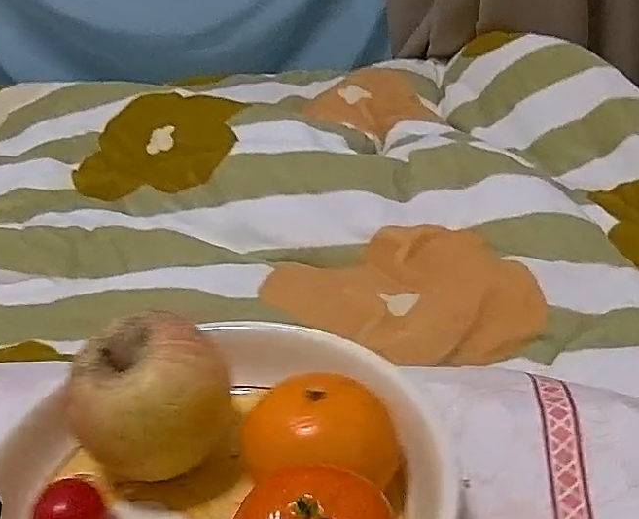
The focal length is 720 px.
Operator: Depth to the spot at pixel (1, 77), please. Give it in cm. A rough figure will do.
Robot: The camera is separated from the spot at pixel (1, 77) by 155 centimetres.
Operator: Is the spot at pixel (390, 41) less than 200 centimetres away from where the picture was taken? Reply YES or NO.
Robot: YES
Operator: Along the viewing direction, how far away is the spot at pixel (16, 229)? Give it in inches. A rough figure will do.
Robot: The spot at pixel (16, 229) has a depth from the camera of 34 inches.
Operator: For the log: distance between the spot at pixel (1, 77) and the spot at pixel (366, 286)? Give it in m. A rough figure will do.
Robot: Measured point to point, the spot at pixel (1, 77) and the spot at pixel (366, 286) are 1.22 metres apart.
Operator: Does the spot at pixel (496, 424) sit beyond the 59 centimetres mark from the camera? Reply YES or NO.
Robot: NO
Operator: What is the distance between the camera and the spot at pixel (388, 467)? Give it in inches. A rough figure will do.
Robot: From where the picture was taken, the spot at pixel (388, 467) is about 10 inches away.
